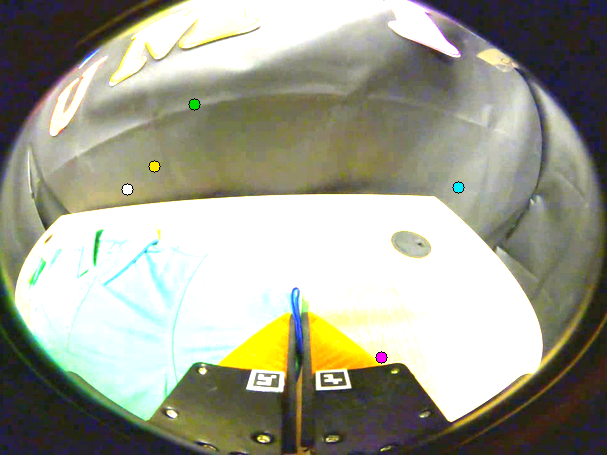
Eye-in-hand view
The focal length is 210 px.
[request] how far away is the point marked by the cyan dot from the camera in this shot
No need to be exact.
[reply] About 317 mm
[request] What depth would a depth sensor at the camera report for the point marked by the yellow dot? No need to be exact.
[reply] About 285 mm
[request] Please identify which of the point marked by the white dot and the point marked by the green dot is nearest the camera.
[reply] The point marked by the green dot
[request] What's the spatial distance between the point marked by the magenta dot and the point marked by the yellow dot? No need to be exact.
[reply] About 444 mm
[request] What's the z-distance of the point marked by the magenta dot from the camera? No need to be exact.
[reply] About 106 mm
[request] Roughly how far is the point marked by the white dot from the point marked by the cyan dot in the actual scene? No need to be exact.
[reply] About 692 mm
